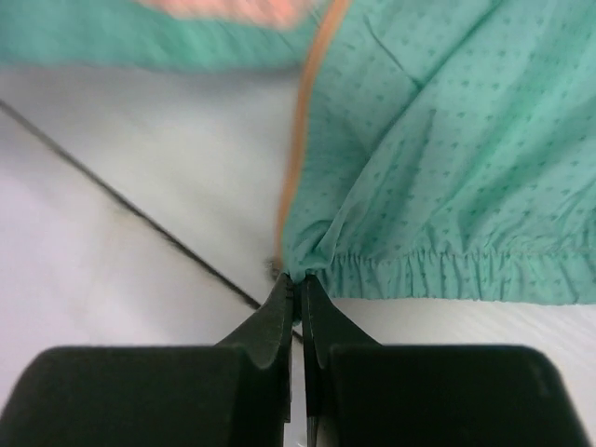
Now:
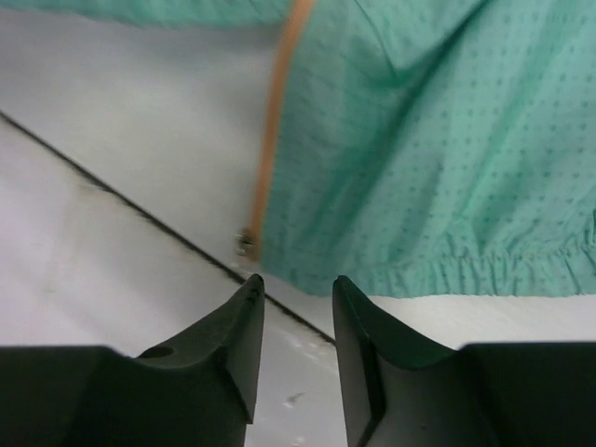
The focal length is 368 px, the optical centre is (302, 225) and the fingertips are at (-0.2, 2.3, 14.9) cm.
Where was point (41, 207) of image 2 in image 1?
[80, 230]
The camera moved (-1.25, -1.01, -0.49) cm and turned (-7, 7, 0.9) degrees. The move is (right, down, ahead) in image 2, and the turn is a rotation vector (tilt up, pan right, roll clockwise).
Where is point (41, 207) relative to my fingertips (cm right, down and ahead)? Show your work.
In image 1: (80, 230)
Lens distortion: small
Corrected for the turn = (80, 230) rotated by (7, -7, -0.9) degrees = (12, 187)
Disparity in x = 12 - 41 = -29 px
Pixels from centre = 12 - 302 = -290 px
Depth = (focal length * move right - pixels from centre * move ahead) / disparity = (368 * (-1.25) - (-290) * (-0.49)) / (-29) = (-460 - 142.1) / (-29) = -602.1 / (-29) = 20.8 cm
Right of the camera ~ -15.0 cm
Down from the camera ~ -1.1 cm
From the fingertips = (right, down, depth) - fingertips = (-15.0, -1.1, 20.8) - (-0.2, 2.3, 14.9) = (-14.8, -3.4, 5.9) cm
Between the fingers? no
